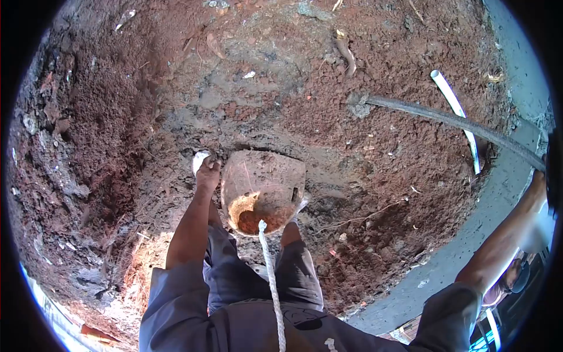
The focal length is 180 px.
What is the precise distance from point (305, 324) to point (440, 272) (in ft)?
2.090

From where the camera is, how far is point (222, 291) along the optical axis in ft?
1.429

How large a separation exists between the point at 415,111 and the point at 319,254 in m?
0.880

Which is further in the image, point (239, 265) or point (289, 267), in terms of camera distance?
point (289, 267)

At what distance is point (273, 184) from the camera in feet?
3.007

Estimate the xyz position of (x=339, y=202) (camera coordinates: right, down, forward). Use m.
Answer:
(0.280, 0.137, 0.874)

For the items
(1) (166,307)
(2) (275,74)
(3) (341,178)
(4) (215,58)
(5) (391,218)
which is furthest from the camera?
(3) (341,178)

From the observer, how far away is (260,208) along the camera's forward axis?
96.2cm

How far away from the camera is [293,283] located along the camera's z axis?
1.770ft

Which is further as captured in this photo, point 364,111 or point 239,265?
point 239,265

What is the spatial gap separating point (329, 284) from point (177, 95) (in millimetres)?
1016

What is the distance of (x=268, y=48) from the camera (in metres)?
0.407

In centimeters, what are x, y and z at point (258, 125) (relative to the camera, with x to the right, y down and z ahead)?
(-10.0, -19.5, 68.5)

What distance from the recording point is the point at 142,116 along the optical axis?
27.5cm

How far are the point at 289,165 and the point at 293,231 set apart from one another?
32.7 cm

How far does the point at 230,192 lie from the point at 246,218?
0.186 m

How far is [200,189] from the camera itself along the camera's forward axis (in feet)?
1.422

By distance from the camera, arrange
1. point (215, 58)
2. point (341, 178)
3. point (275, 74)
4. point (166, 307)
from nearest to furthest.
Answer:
point (166, 307) < point (215, 58) < point (275, 74) < point (341, 178)

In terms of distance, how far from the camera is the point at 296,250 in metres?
0.718

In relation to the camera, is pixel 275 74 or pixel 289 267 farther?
pixel 289 267

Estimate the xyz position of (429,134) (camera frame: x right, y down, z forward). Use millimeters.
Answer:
(453, -126, 415)

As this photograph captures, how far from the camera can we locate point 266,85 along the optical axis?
539 mm

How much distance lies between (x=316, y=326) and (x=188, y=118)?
0.727 meters
